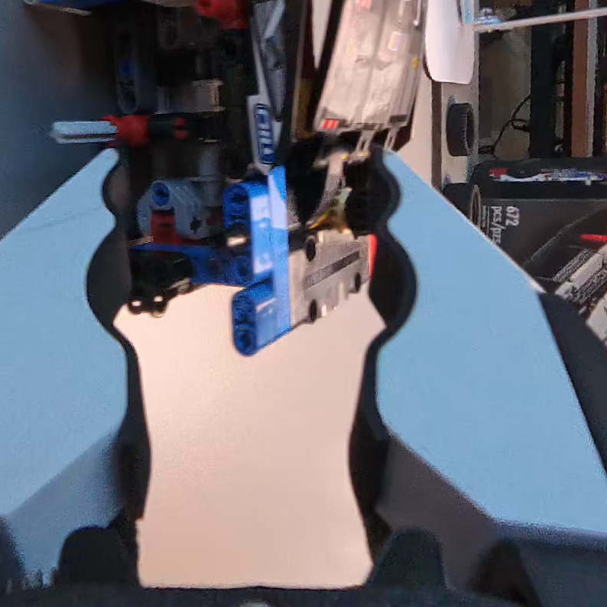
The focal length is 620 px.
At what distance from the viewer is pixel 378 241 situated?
0.354ft

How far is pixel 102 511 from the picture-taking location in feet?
0.243

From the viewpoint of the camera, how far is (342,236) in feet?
0.534

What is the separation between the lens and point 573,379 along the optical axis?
0.083m

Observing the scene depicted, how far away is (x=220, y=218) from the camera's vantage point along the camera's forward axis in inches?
5.39

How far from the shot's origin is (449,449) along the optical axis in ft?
0.242

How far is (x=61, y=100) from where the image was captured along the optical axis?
0.453ft

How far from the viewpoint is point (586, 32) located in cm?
149.8

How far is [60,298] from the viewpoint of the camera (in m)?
0.088
